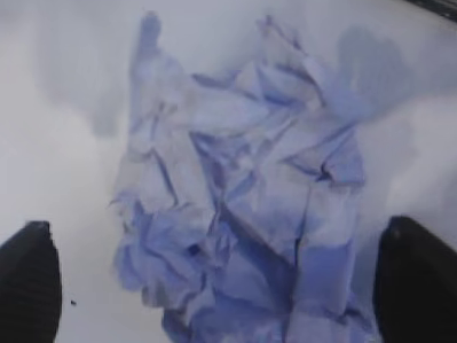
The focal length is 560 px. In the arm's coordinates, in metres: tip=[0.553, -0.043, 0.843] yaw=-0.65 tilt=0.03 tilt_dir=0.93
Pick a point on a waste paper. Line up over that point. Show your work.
Waste paper: pixel (242, 231)
Spot straight below the gripper: (214, 233)
Gap right in the picture ≈ 0.007 m
Gap up in the picture ≈ -0.004 m
Picture right, in the arm's axes = (cos(yaw), sin(yaw)) = (cos(-0.65), sin(-0.65)) = (0.796, -0.605)
Picture up, in the arm's axes = (-sin(yaw), cos(yaw)) = (0.605, 0.796)
Move = gap right × picture right + gap up × picture up = 0.007 × (0.796, -0.605) + (-0.004) × (0.605, 0.796) = (0.003, -0.007) m
New position = tip + move = (0.553, -0.043) + (0.003, -0.007) = (0.556, -0.050) m
Distance to move = √(0.003² + (-0.007)²) = 0.008 m
Lined up to begin with (within 0.02 m)? 0.008 < 0.02, so yes
